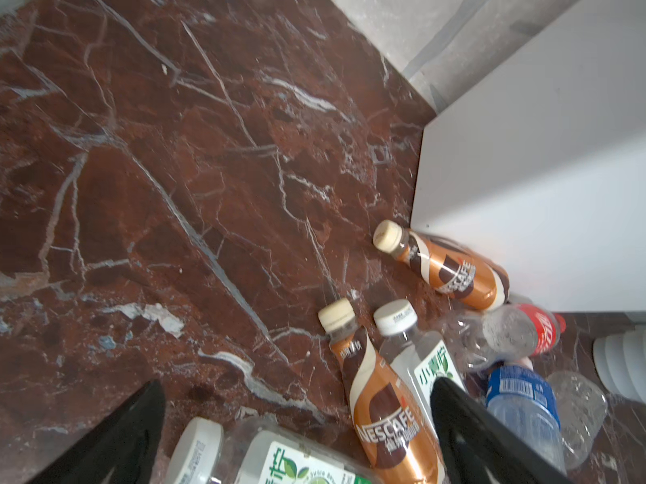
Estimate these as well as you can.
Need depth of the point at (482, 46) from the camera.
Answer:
436 mm
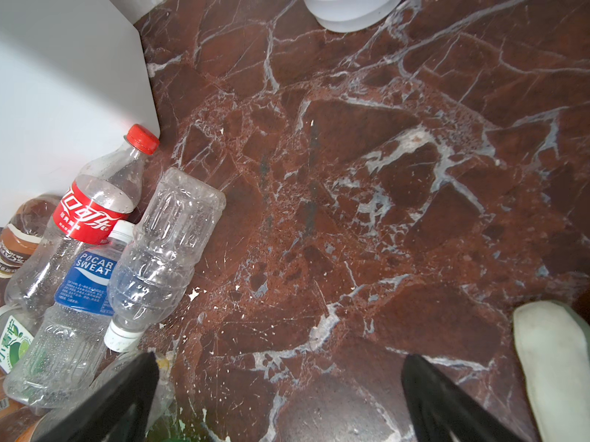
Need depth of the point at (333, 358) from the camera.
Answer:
194 mm
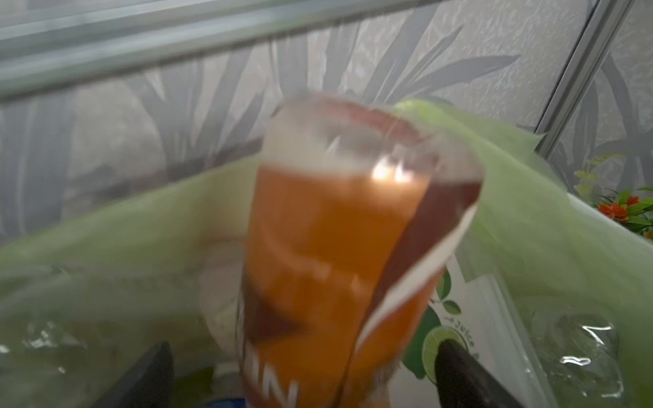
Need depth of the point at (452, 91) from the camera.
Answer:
451 mm
